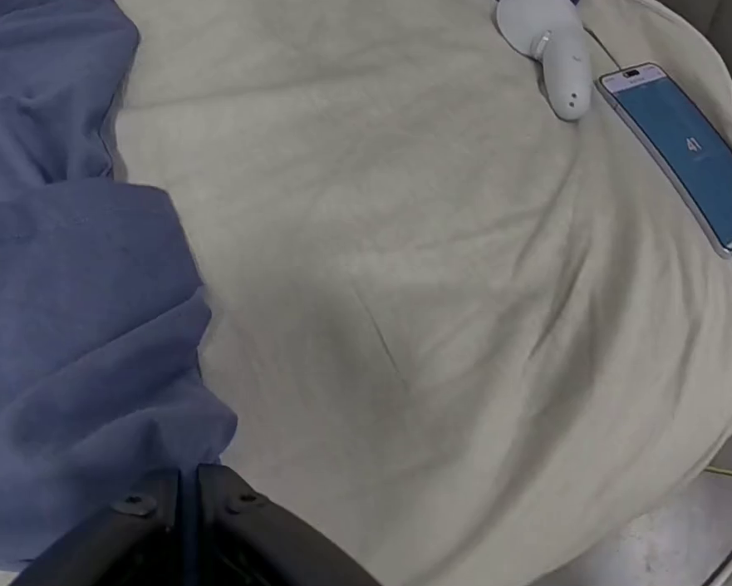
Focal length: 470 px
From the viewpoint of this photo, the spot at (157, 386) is 16 centimeters away.
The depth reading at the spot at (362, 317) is 20 centimeters.
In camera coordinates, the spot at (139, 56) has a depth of 27 centimeters.
